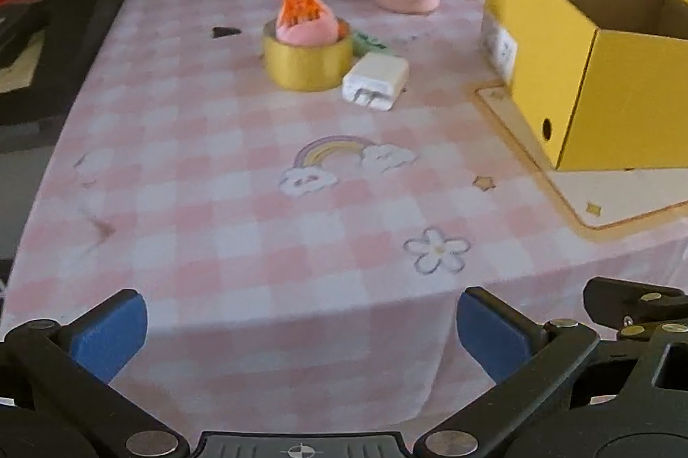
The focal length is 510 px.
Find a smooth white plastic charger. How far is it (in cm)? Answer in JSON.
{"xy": [376, 78], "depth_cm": 41.4}
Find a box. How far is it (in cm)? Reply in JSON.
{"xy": [637, 82], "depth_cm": 30.2}
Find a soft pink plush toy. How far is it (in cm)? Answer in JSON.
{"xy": [305, 24], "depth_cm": 41.9}
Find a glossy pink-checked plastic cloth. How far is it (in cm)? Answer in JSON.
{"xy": [233, 178], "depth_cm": 35.8}
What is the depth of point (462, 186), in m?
0.34
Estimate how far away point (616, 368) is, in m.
0.08
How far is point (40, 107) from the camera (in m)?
0.48
